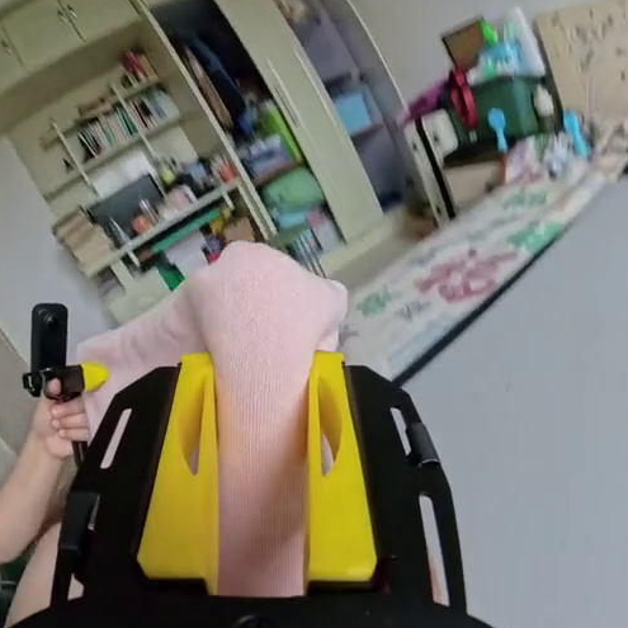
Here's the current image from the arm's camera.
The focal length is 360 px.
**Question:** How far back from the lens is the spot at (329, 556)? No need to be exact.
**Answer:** roughly 2 inches

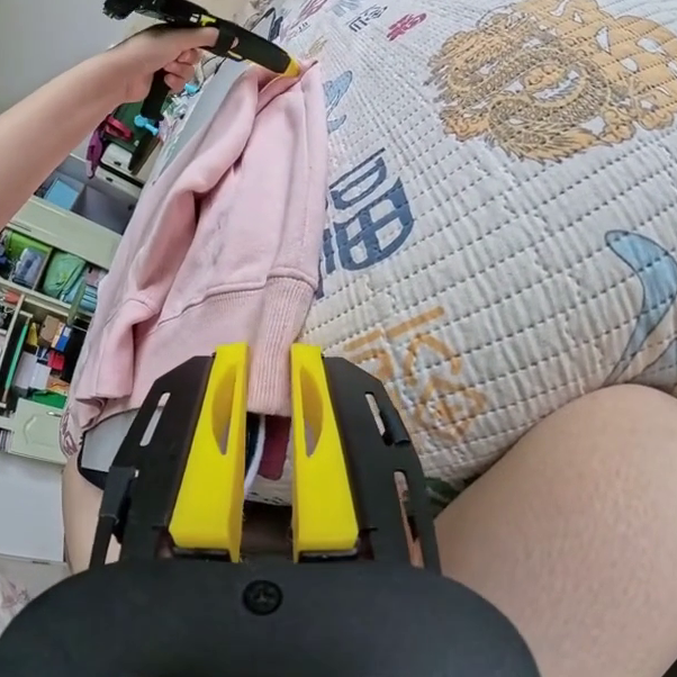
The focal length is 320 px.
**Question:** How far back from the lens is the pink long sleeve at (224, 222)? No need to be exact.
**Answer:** roughly 11 inches

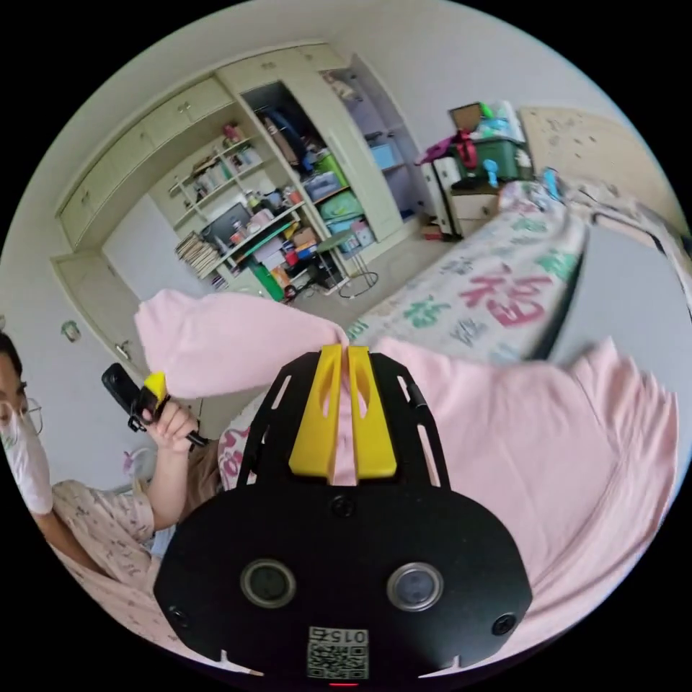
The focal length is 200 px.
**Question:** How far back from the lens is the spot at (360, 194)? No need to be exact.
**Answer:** roughly 75 inches

